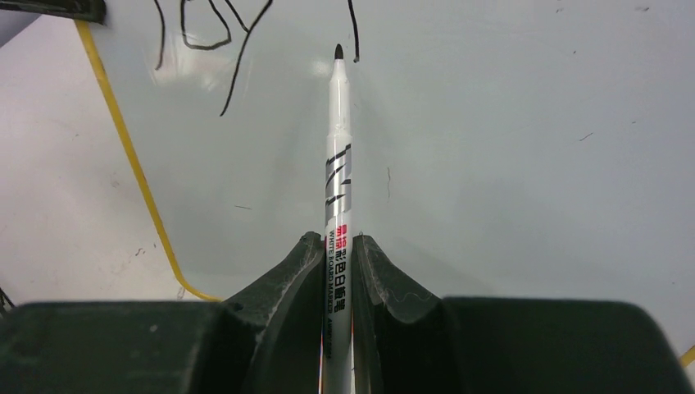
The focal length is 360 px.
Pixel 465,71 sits 0.145m from the camera.
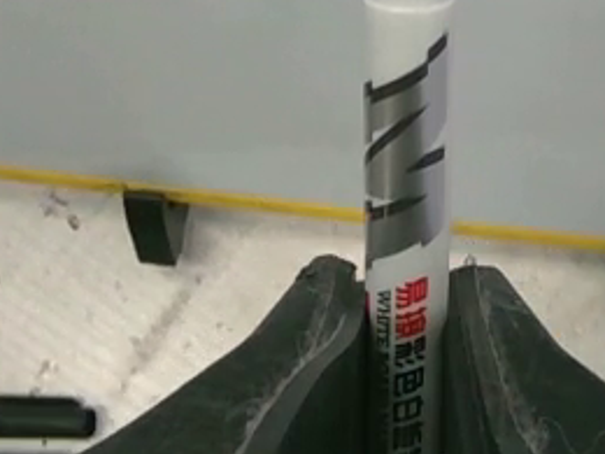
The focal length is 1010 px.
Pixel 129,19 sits 0.275m from the camera.
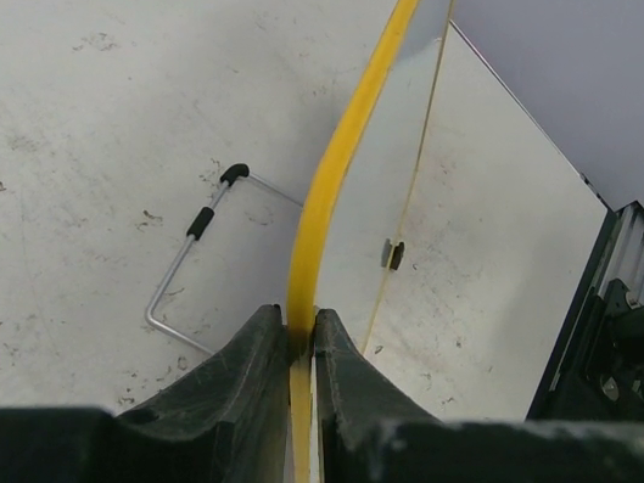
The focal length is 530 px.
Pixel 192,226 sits 0.390m from the camera.
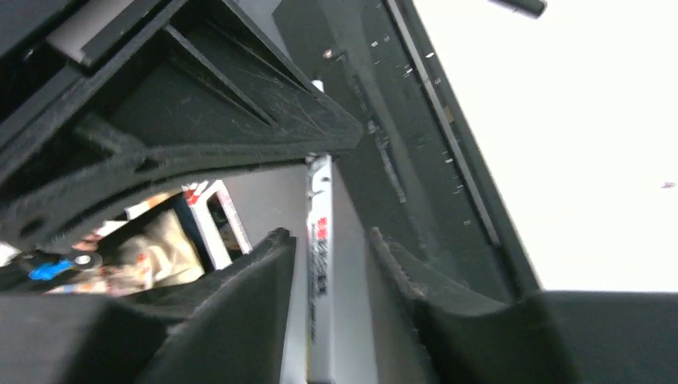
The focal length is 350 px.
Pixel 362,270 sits 0.423m from the camera.
